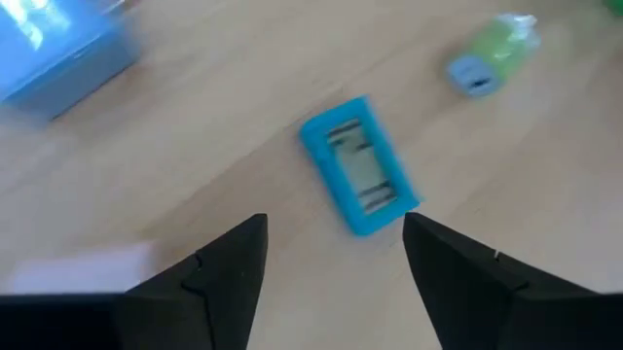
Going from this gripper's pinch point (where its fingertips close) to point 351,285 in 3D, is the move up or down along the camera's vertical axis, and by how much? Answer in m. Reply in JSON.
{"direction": "down", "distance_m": 0.038}

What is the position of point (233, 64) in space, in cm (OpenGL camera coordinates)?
(-4.0, 5.6, -16.3)

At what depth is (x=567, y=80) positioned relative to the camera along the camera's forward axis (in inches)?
8.33

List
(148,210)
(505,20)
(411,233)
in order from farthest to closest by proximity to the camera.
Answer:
(505,20) → (148,210) → (411,233)

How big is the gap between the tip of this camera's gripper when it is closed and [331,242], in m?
0.054

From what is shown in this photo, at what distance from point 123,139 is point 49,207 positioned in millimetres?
42

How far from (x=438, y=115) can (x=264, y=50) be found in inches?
4.18

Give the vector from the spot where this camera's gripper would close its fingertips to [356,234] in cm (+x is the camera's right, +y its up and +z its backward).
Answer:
(1.2, -1.1, -4.4)

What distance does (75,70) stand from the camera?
0.130m

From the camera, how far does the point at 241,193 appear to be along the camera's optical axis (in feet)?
0.507

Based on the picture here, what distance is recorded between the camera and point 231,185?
0.154 meters

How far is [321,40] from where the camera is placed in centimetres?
17.6

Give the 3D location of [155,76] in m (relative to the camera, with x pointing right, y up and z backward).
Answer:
(-0.075, 0.047, -0.153)

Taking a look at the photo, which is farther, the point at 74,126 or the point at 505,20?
the point at 505,20

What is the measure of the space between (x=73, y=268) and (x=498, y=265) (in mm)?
135

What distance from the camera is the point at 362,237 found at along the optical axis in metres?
0.165

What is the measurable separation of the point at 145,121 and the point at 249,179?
5.6cm

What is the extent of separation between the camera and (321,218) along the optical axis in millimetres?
161

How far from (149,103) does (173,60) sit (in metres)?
0.025

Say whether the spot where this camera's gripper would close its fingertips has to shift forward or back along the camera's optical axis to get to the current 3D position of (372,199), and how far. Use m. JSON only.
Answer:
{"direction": "forward", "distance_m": 0.046}

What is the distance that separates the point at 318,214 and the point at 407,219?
0.206 feet

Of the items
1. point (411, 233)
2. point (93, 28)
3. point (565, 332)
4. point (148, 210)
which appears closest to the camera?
point (565, 332)

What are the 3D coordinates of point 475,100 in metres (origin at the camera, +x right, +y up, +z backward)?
(0.101, 0.044, -0.193)

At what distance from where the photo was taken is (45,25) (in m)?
0.120

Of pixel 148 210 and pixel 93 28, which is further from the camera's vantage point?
pixel 148 210

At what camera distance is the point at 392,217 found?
153mm

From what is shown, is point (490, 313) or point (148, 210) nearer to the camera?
point (490, 313)
